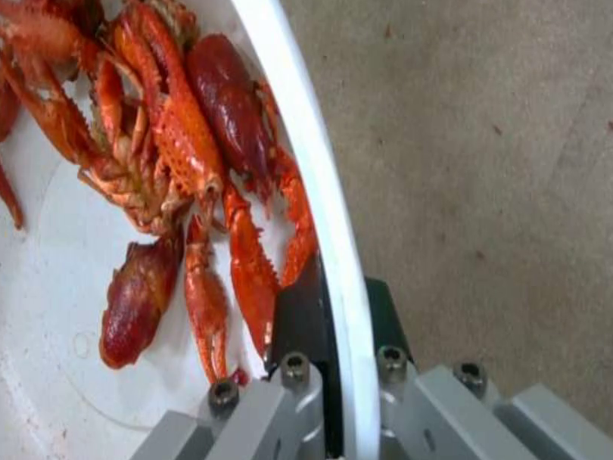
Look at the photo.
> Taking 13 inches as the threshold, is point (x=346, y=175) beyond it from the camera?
yes
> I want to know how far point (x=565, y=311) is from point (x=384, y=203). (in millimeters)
approx. 334 millimeters
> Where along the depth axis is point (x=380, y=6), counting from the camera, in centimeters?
approx. 65.6 centimeters
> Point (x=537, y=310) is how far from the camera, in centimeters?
approx. 64.2 centimeters
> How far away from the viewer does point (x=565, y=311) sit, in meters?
approx. 0.635 meters
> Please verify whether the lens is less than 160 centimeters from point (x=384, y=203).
yes
